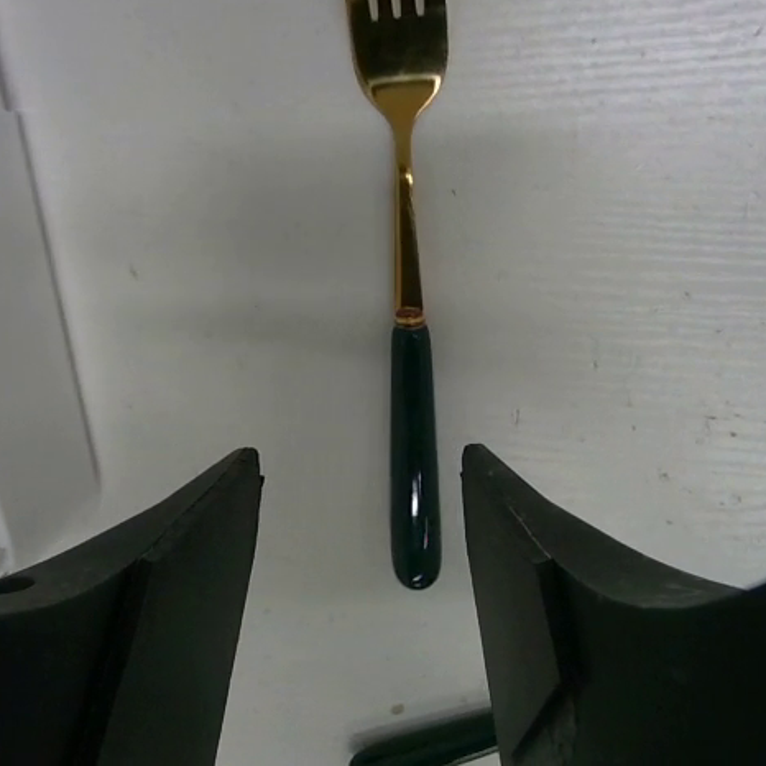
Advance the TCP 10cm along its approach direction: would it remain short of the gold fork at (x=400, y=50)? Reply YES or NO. NO
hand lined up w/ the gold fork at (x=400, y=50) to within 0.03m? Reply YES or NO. NO
